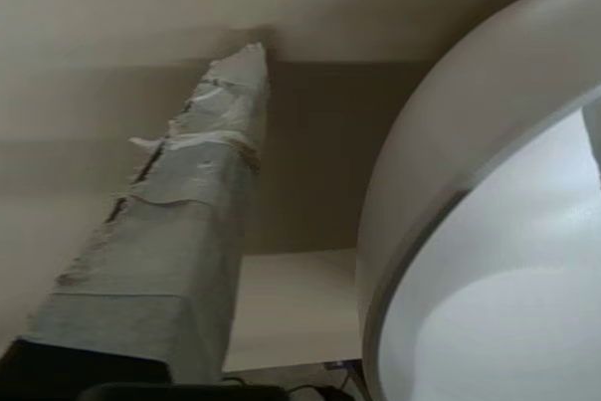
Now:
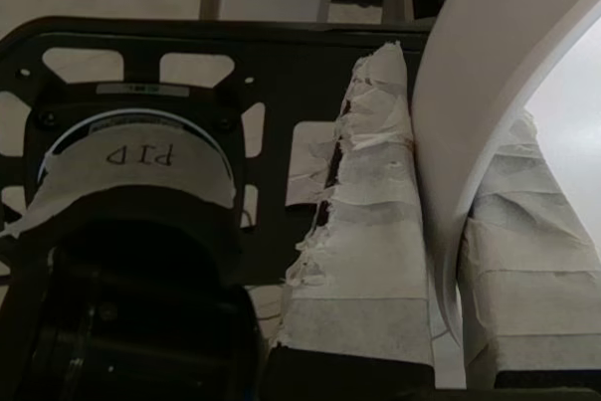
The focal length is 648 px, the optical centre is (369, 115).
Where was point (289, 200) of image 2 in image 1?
out of view
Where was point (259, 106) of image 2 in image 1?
out of view
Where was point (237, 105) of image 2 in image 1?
out of view
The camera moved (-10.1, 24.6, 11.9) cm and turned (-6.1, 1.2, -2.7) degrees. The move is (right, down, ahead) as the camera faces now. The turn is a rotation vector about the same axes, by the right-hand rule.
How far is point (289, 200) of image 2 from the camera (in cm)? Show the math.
In image 1: out of view, so can't triangulate
Depth: about 35.1 cm
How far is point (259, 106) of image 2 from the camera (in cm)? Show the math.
In image 1: out of view, so can't triangulate
Depth: about 31.9 cm
